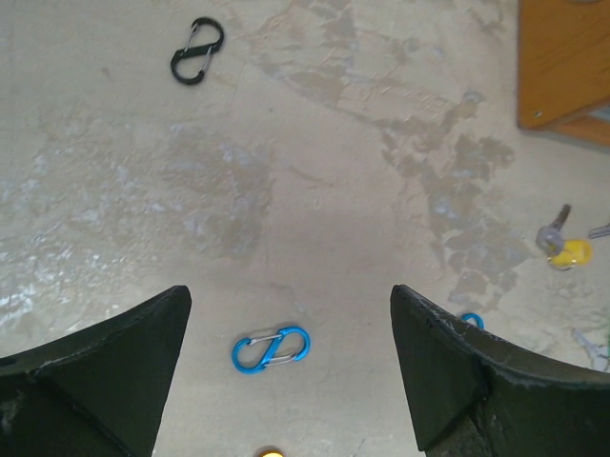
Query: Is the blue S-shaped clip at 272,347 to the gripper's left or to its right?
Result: Left.
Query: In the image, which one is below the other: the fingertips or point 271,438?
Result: Point 271,438.
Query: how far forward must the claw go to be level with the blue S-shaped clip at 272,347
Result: 0.025 meters.
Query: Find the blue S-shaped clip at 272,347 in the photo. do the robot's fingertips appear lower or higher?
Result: Higher.
